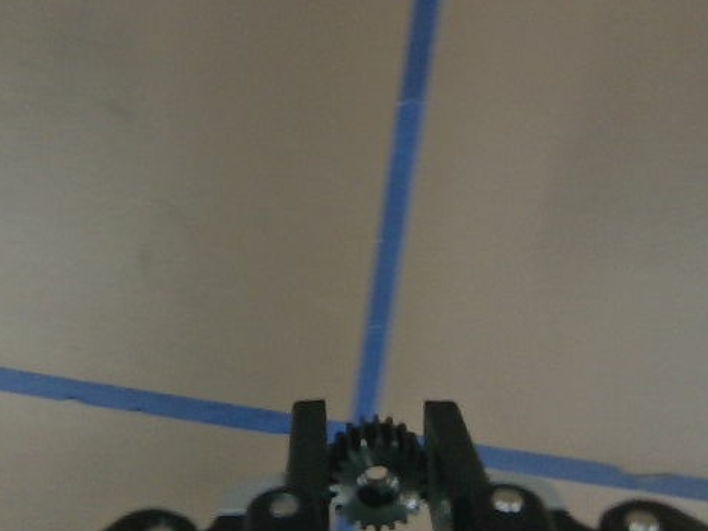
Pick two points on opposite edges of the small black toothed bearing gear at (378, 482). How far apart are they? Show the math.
Physical size ≈ 2.2 cm
Endpoints: (374, 419), (381, 527)
Size in pixels = √((381 − 374)² + (527 − 419)²) = 108 px
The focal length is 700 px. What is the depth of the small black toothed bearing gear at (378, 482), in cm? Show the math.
Distance from the camera = focal length × physical size / size in pixels = 700 × 2.2 / 108 = 14.3 cm
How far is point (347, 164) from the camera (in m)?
0.27
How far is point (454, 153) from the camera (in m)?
0.27
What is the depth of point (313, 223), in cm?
27.1
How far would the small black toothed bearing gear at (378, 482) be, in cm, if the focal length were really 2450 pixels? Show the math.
Distance from the camera = focal length × physical size / size in pixels = 2450 × 2.2 / 108 = 49.9 cm
